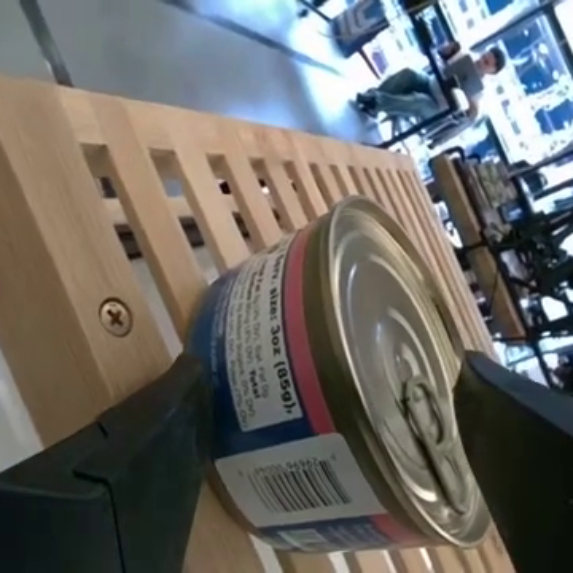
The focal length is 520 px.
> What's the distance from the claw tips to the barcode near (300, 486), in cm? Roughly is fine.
2 cm.
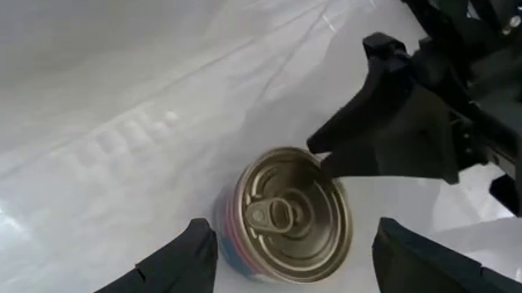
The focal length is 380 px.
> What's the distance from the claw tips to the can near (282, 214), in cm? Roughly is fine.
12 cm.
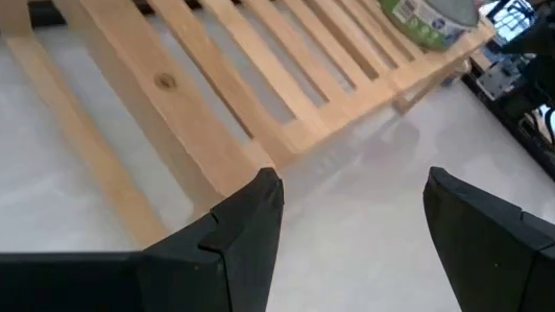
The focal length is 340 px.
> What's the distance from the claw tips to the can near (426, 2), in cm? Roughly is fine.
19 cm.
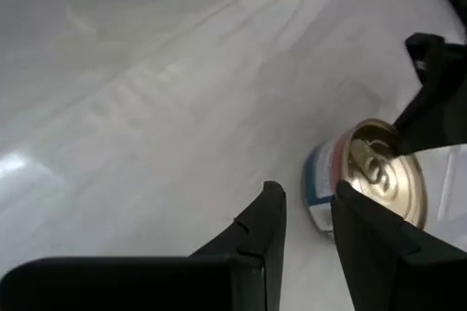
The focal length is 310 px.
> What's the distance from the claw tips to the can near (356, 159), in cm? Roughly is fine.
9 cm.
